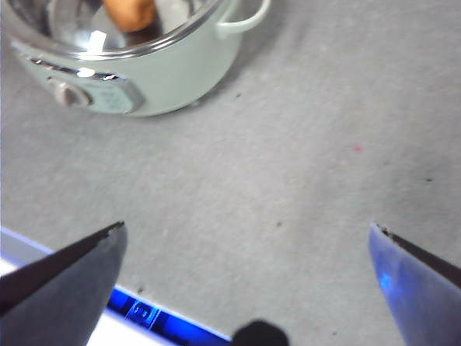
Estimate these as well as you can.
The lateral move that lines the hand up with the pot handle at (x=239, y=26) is 0.014 m to the left.
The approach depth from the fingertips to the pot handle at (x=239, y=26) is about 0.232 m.
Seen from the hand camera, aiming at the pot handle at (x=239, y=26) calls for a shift up.
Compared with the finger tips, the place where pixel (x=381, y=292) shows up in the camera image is lower.
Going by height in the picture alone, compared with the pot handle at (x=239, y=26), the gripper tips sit lower.
